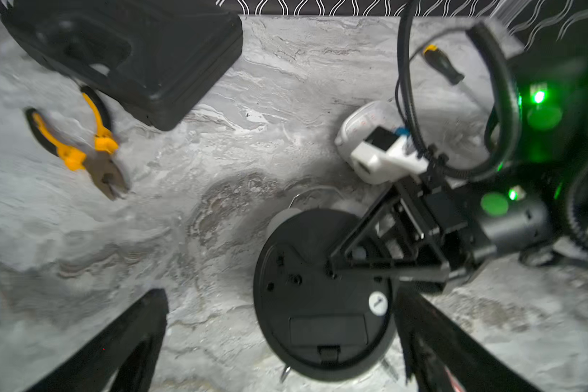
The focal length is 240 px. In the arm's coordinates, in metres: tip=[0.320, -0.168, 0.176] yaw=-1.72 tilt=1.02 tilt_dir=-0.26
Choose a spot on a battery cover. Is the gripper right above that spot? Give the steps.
Battery cover: at (328, 332)
Where the gripper would land: (259, 313)
Error right in the image ≈ 0.048 m
Error up in the image ≈ -0.011 m
Image right, in the arm's axes = (cos(yaw), sin(yaw)) = (cos(-1.72), sin(-1.72)) = (-0.149, -0.989)
Image up, in the arm's axes = (-sin(yaw), cos(yaw)) = (0.989, -0.149)
Move = error right × image right + error up × image up = 0.048 × (-0.149, -0.989) + (-0.011) × (0.989, -0.149) = (-0.018, -0.046) m
Goal = tip + move = (0.320, -0.168) + (-0.018, -0.046) = (0.302, -0.214) m
Length of the move = √((-0.018)² + (-0.046)²) = 0.049 m
Lined up (within 0.02 m)? 0.049 ≥ 0.02, so no
